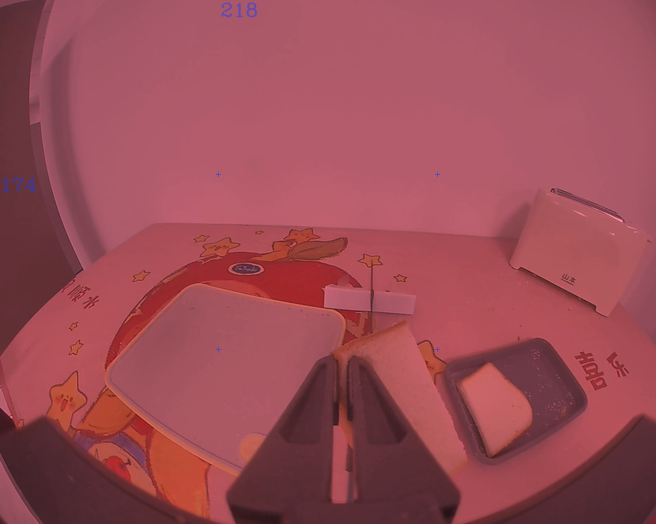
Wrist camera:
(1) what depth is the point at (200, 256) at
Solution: 15.9 inches
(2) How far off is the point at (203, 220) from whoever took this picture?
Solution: 21.3 inches
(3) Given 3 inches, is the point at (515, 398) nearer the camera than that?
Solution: no
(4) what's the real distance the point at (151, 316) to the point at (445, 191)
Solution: 22.7 inches
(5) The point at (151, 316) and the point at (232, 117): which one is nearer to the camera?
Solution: the point at (151, 316)
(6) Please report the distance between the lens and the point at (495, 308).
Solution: 10.2 inches
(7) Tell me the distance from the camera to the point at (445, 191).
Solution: 16.0 inches
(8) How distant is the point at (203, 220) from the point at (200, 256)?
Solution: 7.3 inches
